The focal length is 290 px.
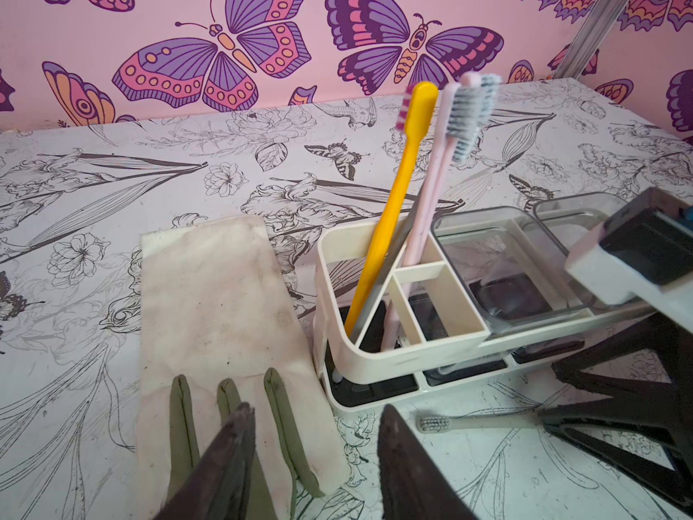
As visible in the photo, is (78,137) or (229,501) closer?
(229,501)

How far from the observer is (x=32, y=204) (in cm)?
29.7

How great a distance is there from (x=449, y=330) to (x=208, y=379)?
17.3 centimetres

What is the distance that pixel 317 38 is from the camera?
470 millimetres

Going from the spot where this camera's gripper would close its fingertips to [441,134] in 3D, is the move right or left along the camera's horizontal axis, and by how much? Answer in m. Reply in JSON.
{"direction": "right", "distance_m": 0.054}

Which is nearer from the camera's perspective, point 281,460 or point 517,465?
point 281,460

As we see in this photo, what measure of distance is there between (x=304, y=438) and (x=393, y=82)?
1.934ft

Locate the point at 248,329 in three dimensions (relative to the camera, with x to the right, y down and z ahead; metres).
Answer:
(-0.083, 0.054, 0.238)

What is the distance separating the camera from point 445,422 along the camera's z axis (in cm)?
22.7

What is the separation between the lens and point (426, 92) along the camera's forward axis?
136 millimetres

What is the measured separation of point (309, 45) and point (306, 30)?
20mm

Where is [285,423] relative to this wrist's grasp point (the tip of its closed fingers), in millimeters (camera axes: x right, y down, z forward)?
(-34, 58, 107)

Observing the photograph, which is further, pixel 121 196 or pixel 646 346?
pixel 121 196

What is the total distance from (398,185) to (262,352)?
0.524 ft

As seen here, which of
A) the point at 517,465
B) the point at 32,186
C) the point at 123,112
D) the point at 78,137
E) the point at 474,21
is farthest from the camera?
the point at 474,21

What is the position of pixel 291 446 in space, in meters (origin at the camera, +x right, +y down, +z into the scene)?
(-0.038, 0.117, 0.195)

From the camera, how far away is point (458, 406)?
0.784 ft

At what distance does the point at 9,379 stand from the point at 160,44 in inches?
16.79

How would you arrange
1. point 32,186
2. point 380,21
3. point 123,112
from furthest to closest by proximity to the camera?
point 380,21 → point 123,112 → point 32,186

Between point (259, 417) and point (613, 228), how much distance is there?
9.04 inches

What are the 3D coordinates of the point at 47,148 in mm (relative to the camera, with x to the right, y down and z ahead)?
(-408, -142, 355)

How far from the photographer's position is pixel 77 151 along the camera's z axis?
359mm

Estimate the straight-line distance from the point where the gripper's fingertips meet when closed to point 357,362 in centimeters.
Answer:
4.8

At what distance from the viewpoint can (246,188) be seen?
0.36m

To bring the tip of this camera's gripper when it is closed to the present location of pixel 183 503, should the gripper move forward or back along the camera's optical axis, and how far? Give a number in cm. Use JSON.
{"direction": "back", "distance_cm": 3.9}

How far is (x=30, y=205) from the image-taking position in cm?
29.6

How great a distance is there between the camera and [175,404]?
197 millimetres
